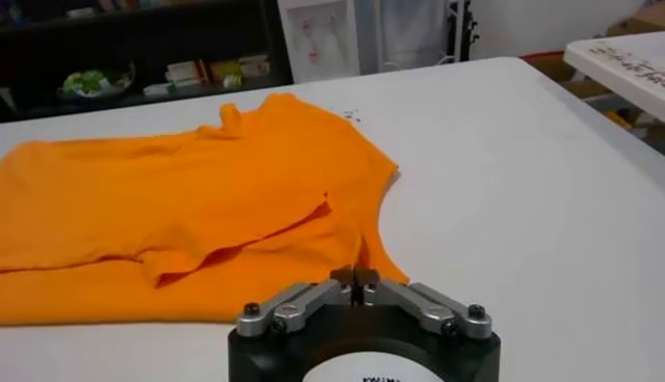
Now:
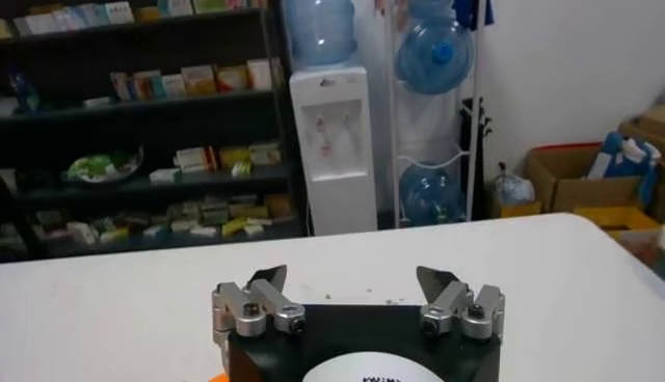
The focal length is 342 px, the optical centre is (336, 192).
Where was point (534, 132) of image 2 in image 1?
[522, 39]
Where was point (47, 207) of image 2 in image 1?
hidden
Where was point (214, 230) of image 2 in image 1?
hidden
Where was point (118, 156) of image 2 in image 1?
[110, 72]
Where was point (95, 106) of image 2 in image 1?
[78, 16]
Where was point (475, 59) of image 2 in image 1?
out of view
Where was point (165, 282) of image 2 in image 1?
[169, 117]
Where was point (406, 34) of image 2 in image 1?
out of view
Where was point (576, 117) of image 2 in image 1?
[564, 22]
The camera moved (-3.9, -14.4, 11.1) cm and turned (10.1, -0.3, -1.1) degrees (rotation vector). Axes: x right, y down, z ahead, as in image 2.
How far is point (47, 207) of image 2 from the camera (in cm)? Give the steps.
Same point in image 1: hidden, so can't triangulate
Depth by eye ≈ 191.6 cm
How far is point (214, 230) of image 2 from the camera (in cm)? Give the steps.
Same point in image 1: hidden, so can't triangulate
Depth by eye ≈ 181.3 cm
